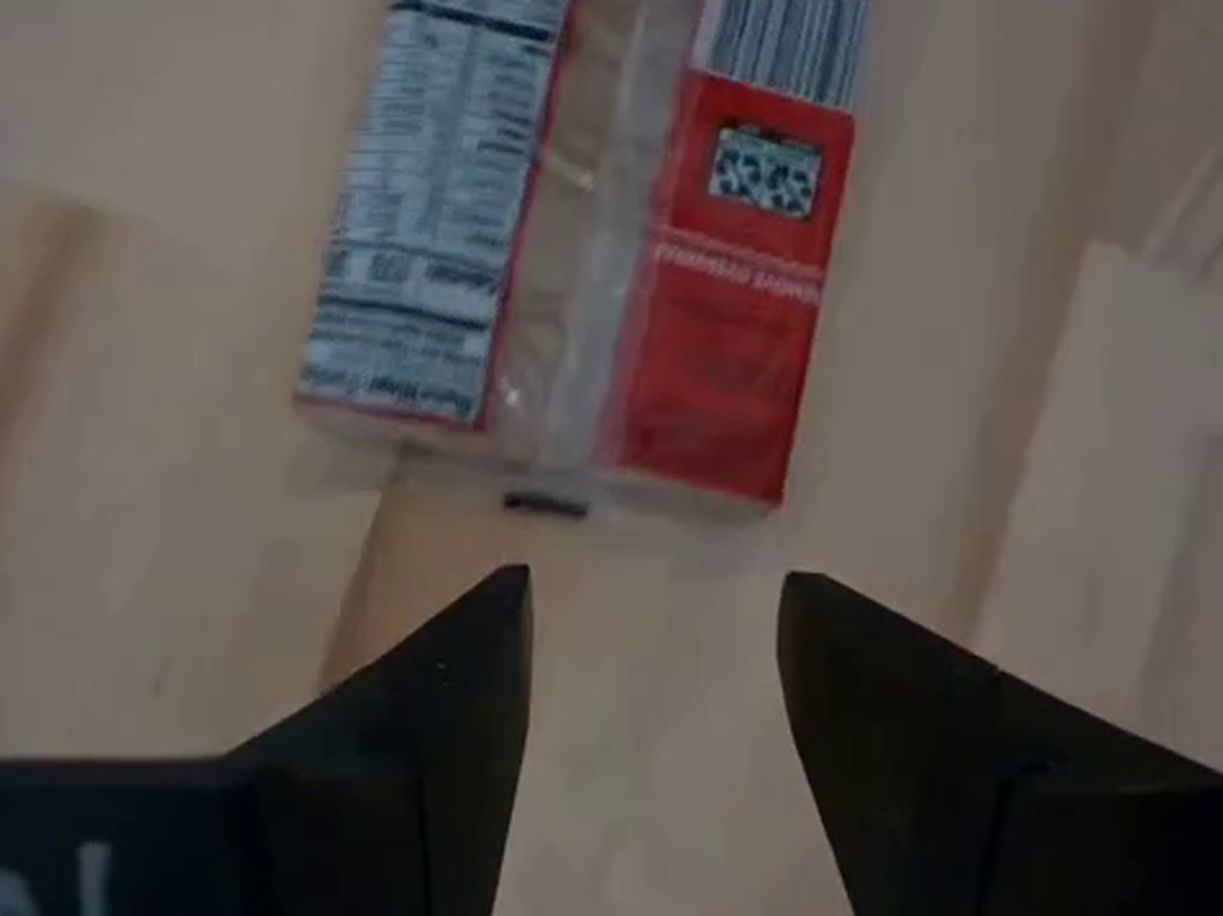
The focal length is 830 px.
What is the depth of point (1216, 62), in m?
0.215
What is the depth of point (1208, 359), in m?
0.211
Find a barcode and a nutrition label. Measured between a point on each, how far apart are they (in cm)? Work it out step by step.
Barcode: at (781, 47), depth ≈ 17.6 cm
Nutrition label: at (418, 269), depth ≈ 16.3 cm
Offset across the image ≈ 9.1 cm
Depth offset = 17.6 - 16.3 = 1.3 cm
Straight-line distance = √(offset across the image² + depth offset²) = √(9.1² + 1.3²) = 9.2 cm
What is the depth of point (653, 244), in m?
0.172
